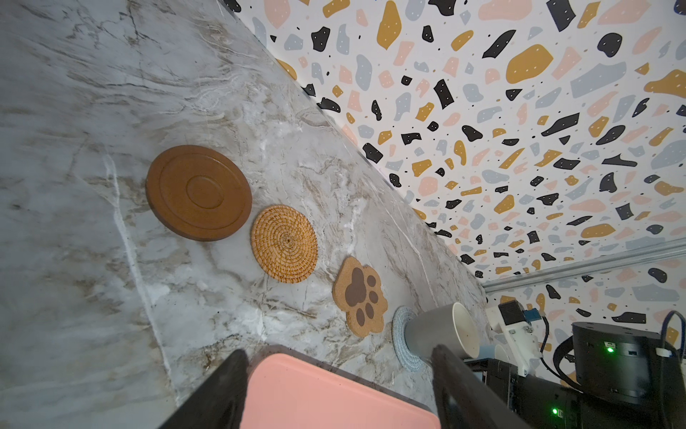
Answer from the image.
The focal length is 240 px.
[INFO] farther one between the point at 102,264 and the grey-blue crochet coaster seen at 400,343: The grey-blue crochet coaster seen at 400,343
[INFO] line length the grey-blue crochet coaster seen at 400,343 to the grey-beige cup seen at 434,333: 0.067 metres
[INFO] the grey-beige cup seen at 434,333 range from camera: 0.397 metres
